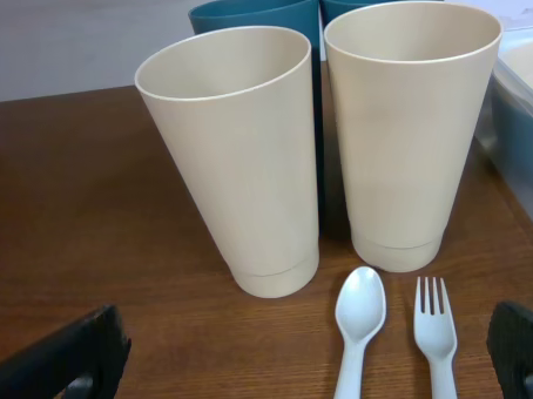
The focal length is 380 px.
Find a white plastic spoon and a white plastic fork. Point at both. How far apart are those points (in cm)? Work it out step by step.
White plastic spoon: pixel (361, 304), depth ≈ 25.7 cm
White plastic fork: pixel (433, 322), depth ≈ 24.5 cm
Difference across the image ≈ 4.6 cm
Depth difference = 25.7 − 24.5 = 1.2 cm
Straight-line distance = √(difference across the image² + depth difference²) = √(4.6² + 1.2²) = 4.8 cm
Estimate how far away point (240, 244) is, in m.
0.24
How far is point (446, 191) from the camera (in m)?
0.24
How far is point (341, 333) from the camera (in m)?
0.25
